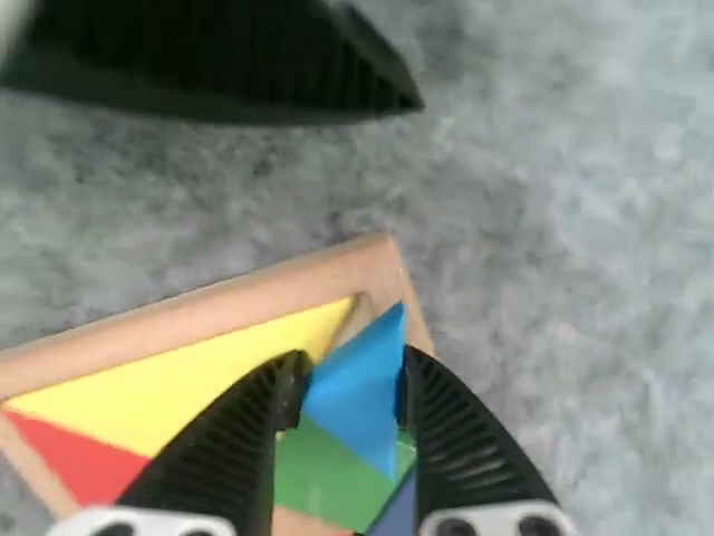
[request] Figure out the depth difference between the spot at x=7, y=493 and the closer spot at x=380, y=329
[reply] 1.9 in
